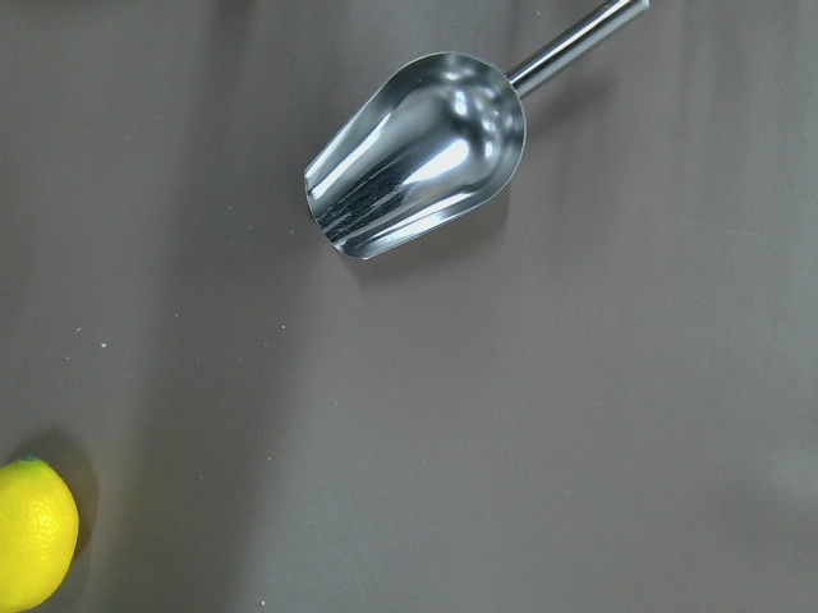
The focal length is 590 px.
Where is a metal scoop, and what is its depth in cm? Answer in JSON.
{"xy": [432, 146], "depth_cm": 37.3}
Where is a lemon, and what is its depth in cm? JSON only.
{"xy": [38, 507], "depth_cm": 34.3}
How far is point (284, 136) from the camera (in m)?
0.397
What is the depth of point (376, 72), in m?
0.401
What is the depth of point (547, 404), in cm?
39.6
